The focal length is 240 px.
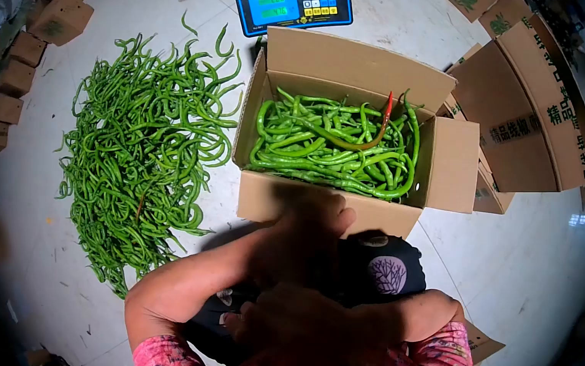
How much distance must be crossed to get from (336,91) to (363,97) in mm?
56

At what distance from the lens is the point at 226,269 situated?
266 millimetres

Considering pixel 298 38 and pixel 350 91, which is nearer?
pixel 298 38

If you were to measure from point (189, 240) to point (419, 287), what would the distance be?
2.241ft

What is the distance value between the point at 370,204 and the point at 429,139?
196mm

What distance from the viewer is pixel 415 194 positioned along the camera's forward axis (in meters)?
0.454

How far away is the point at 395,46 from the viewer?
756 millimetres

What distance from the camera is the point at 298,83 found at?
442 millimetres

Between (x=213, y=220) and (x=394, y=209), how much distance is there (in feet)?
1.790

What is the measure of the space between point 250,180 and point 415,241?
692mm

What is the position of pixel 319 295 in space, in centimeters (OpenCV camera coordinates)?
(2.6, 10.5, 20.3)

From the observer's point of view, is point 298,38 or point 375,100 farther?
point 375,100

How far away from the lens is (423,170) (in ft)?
1.404

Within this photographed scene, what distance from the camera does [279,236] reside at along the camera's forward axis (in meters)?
0.284

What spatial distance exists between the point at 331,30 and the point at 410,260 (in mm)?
848

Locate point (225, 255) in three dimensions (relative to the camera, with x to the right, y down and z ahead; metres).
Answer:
(-0.082, 0.090, 0.275)

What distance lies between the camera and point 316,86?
44.1 cm

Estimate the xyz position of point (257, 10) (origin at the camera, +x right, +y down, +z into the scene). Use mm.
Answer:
(-71, -363, 394)

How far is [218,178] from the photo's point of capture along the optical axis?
728 mm

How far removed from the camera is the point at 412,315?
217mm
